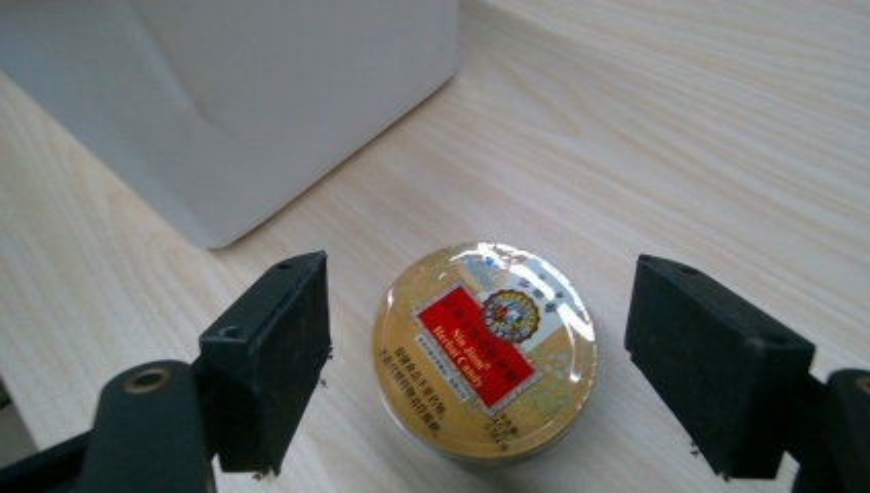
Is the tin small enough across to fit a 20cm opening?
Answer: yes
